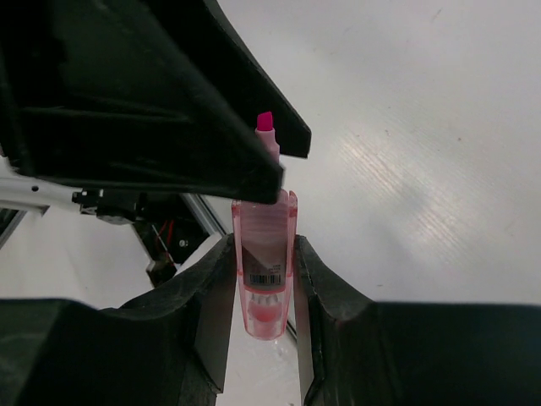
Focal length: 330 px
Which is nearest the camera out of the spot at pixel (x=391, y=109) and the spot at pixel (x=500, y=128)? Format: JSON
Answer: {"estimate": "spot at pixel (x=500, y=128)"}
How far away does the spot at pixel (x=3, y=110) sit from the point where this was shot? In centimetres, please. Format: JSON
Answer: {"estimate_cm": 10.0}
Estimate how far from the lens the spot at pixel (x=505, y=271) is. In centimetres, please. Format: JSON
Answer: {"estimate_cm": 31.0}
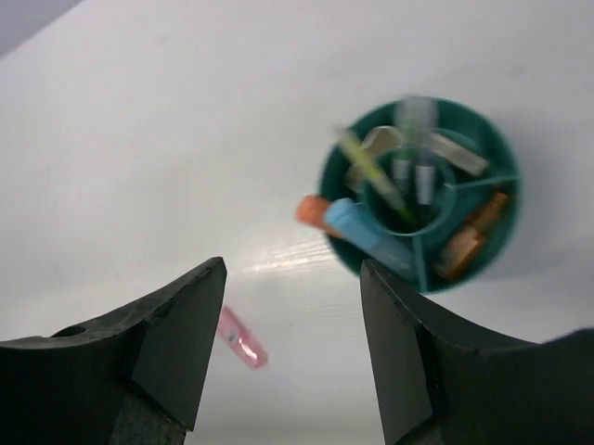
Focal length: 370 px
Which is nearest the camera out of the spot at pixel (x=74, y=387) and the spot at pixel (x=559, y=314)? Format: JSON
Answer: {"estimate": "spot at pixel (x=74, y=387)"}
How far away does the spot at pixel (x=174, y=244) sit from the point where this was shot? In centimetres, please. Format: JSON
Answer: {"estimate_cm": 47.8}
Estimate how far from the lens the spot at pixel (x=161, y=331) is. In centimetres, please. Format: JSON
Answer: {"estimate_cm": 8.5}
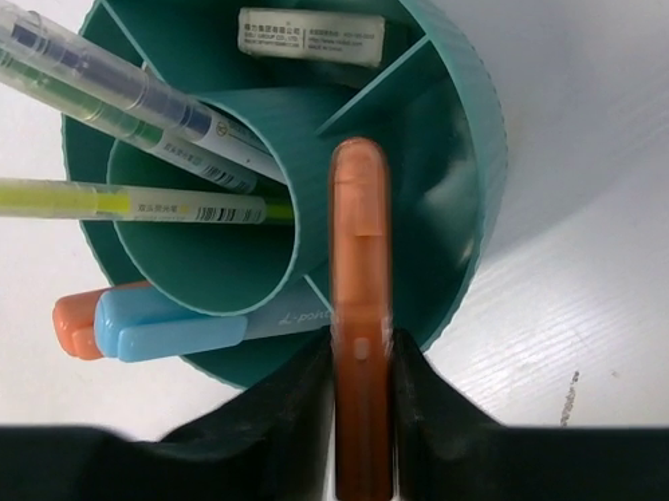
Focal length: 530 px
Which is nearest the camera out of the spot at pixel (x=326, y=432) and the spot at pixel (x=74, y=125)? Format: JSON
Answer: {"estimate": "spot at pixel (x=326, y=432)"}
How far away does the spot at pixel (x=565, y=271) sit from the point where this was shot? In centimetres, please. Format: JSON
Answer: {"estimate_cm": 22.6}
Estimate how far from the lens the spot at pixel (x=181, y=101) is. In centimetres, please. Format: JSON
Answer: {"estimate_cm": 13.1}
